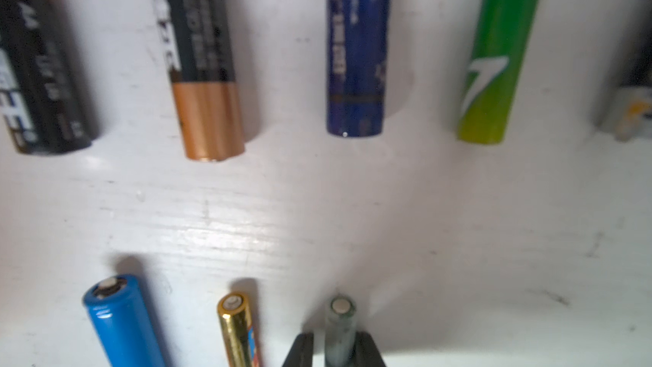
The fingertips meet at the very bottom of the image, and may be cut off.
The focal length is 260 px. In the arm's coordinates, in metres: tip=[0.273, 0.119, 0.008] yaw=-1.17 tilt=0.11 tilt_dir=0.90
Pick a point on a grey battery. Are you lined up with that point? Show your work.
Grey battery: at (340, 319)
Going straight down, the gripper lands at: (329, 347)
Gap right in the image ≈ 0.003 m
Gap up in the image ≈ 0.020 m
Image right, in the arm's axes = (cos(yaw), sin(yaw)) = (cos(-1.17), sin(-1.17)) = (0.390, -0.921)
Image up, in the arm's axes = (-sin(yaw), cos(yaw)) = (0.921, 0.390)
Move = gap right · image right + gap up · image up = 0.003 · (0.390, -0.921) + 0.020 · (0.921, 0.390) = (0.020, 0.005) m
New position = tip + move = (0.273, 0.119) + (0.020, 0.005) = (0.293, 0.124) m
Length of the move = √(0.020² + 0.005²) = 0.021 m
Lined up (within 0.02 m)? 0.021 ≥ 0.02, so no
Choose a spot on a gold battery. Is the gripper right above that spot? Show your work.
Gold battery: at (240, 346)
Going straight down, the gripper lands at: (329, 347)
Gap right in the image ≈ -0.030 m
Gap up in the image ≈ 0.008 m
Image right, in the arm's axes = (cos(yaw), sin(yaw)) = (cos(-1.17), sin(-1.17)) = (0.390, -0.921)
Image up, in the arm's axes = (-sin(yaw), cos(yaw)) = (0.921, 0.390)
Move = gap right · image right + gap up · image up = -0.030 · (0.390, -0.921) + 0.008 · (0.921, 0.390) = (-0.004, 0.031) m
New position = tip + move = (0.273, 0.119) + (-0.004, 0.031) = (0.269, 0.150) m
Length of the move = √((-0.004)² + 0.031²) = 0.031 m
Lined up (within 0.02 m)? 0.031 ≥ 0.02, so no
